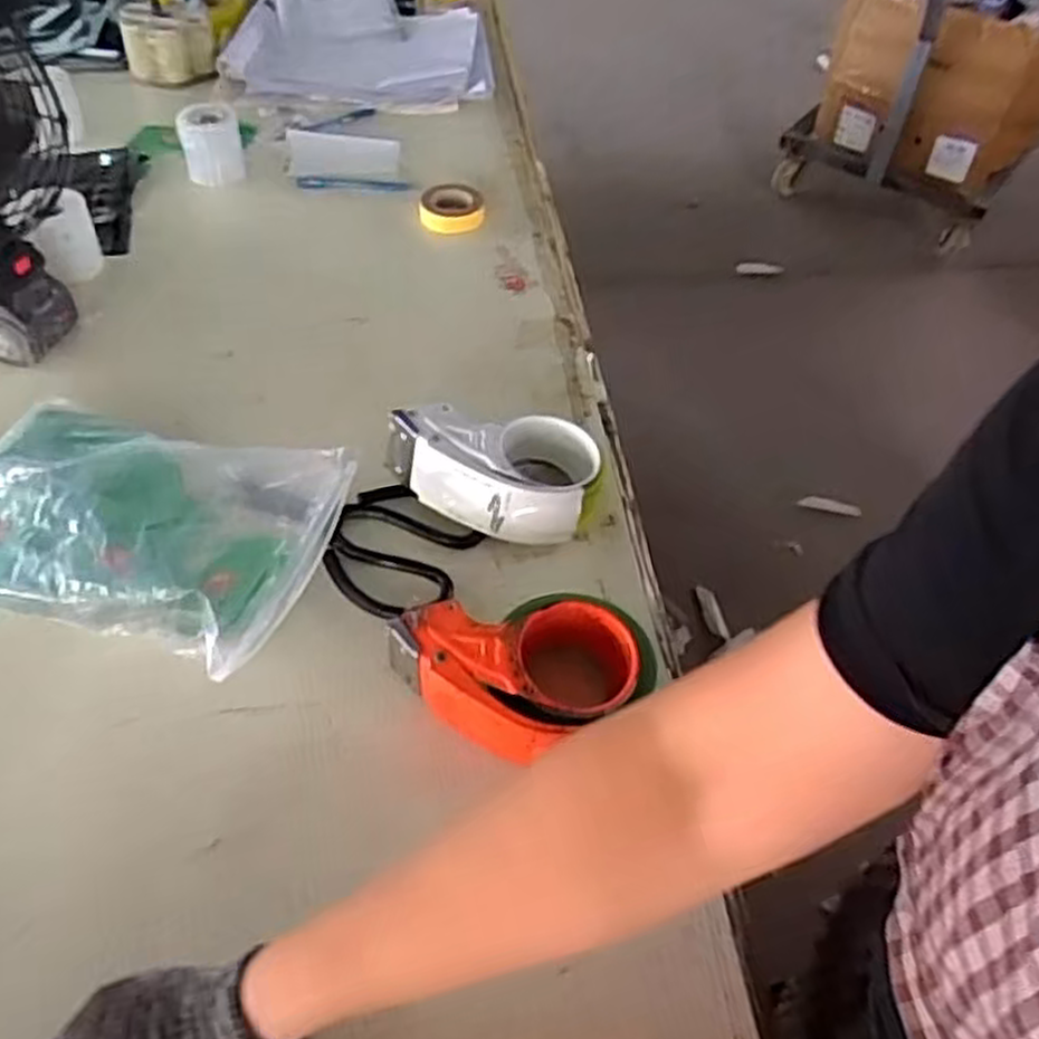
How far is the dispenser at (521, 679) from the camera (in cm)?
58.1
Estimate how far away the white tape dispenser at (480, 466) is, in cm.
69.0
